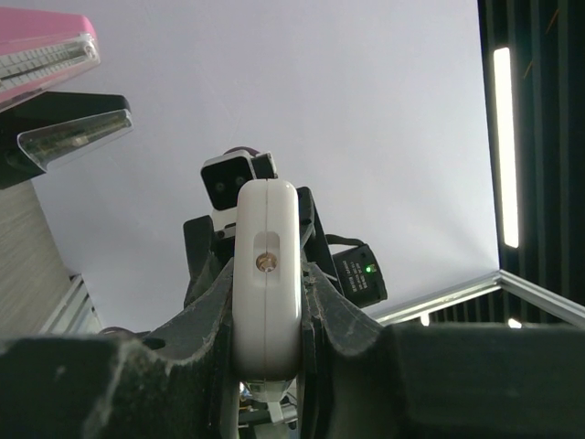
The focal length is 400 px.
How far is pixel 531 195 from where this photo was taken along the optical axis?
7.713 ft

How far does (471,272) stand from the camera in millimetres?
977

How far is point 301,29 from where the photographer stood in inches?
29.41

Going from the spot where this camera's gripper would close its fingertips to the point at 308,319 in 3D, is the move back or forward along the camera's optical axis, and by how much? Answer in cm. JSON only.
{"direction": "back", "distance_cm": 5.2}

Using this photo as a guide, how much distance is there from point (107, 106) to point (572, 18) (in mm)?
2147

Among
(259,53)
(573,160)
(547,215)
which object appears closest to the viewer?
(259,53)

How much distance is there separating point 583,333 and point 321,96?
79.1 centimetres

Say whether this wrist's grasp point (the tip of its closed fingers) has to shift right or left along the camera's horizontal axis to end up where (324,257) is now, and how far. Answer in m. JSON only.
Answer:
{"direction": "right", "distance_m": 0.031}

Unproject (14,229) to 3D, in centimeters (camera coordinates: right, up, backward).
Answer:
(-39.4, -1.3, -54.4)

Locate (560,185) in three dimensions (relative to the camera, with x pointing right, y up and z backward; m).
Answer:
(1.442, 0.185, -2.145)

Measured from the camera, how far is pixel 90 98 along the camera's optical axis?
518 millimetres

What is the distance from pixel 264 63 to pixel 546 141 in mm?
1974

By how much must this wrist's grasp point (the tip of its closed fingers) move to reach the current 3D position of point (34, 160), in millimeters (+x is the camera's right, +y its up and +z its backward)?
(-334, 96, -358)

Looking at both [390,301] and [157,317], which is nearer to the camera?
[157,317]

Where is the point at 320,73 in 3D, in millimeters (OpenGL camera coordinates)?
(54, 286, -775)

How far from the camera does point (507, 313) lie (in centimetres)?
287.4

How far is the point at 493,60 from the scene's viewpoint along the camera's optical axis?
233.6cm

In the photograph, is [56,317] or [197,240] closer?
[197,240]

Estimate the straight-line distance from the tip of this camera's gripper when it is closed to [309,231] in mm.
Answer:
120

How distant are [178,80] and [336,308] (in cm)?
70.3

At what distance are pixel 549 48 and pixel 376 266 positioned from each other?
2209 mm

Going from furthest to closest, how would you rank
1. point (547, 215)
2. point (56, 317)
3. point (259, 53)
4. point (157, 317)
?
1. point (547, 215)
2. point (157, 317)
3. point (259, 53)
4. point (56, 317)

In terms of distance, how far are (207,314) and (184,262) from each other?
72.4 centimetres

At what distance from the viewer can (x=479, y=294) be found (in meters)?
0.980

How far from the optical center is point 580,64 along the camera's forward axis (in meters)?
1.868

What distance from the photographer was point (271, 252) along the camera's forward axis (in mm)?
98

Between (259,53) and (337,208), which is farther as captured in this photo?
(337,208)
